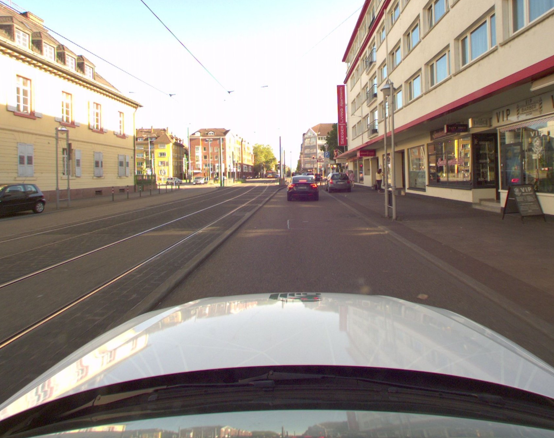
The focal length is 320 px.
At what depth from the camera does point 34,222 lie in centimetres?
1249

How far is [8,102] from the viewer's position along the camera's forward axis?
1804 centimetres

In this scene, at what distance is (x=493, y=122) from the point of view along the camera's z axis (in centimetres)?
975

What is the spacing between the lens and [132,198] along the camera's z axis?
24.8 metres

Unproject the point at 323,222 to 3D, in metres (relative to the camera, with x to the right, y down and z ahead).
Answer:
(1.50, 0.07, 9.97)

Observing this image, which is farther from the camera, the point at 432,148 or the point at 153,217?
the point at 432,148

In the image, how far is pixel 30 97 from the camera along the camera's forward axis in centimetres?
1963

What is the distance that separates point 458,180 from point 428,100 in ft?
15.0

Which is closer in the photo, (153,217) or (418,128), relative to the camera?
(153,217)

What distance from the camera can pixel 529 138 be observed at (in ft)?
31.5

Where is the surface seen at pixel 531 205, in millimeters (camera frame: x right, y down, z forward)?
(6909, -373, 8273)

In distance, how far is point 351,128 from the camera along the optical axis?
35.6m

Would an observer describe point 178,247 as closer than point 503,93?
Yes

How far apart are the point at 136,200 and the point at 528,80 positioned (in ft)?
74.8

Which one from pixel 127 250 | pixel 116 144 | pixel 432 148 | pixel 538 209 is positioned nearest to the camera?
pixel 127 250

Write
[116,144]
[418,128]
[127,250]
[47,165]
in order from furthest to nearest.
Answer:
[116,144] → [47,165] → [418,128] → [127,250]

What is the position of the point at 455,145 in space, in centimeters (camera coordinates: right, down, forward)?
(848, -343, 1428)

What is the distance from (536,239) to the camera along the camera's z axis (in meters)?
6.45

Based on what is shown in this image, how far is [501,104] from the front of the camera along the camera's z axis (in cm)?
892

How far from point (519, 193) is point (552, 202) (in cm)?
74

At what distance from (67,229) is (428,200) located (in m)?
14.7

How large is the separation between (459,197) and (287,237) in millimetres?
8746

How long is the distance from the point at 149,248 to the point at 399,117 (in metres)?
17.5
